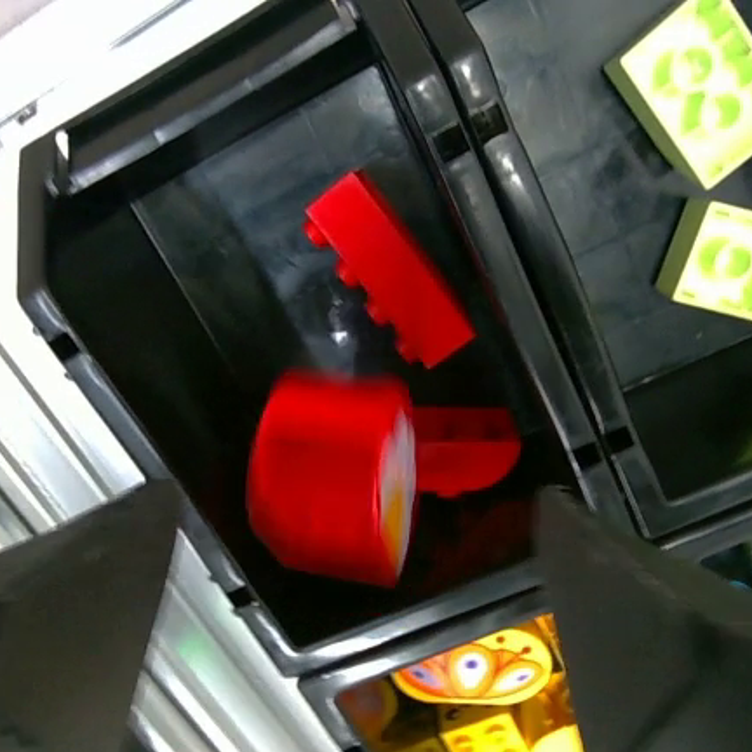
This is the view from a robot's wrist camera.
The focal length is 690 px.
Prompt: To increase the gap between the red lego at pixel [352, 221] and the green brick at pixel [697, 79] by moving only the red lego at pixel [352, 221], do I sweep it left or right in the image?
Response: Left

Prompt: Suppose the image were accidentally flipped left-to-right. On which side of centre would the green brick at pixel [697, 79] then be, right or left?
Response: Left

